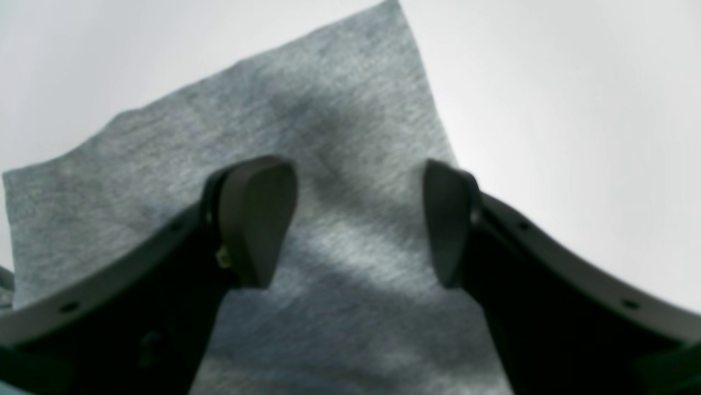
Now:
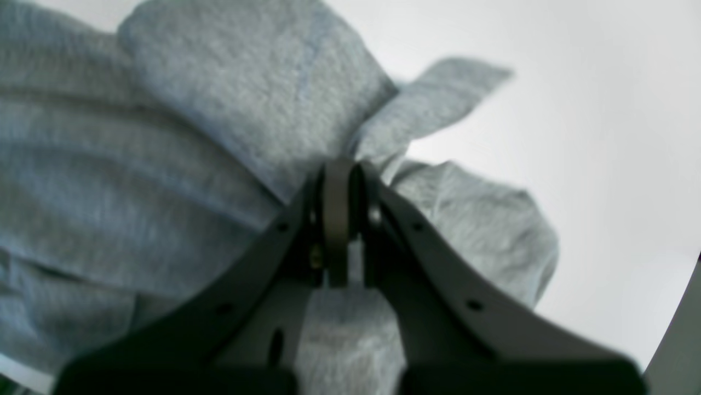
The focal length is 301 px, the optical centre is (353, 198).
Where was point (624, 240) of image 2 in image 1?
out of view
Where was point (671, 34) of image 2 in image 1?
out of view
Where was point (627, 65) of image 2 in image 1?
out of view
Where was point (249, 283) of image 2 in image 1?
on the gripper
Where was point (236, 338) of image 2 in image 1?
on the gripper
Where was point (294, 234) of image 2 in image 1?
on the gripper
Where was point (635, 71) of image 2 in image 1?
out of view
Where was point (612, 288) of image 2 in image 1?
out of view
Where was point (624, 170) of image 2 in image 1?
out of view
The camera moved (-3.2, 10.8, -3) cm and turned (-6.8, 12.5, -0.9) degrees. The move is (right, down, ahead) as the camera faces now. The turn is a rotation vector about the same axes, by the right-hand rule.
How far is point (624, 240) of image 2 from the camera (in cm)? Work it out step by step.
Match in image 1: out of view, so can't triangulate
Estimated depth ~ 19.8 cm
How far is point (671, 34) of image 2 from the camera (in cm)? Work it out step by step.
Match in image 1: out of view, so can't triangulate
Estimated depth ~ 16.9 cm
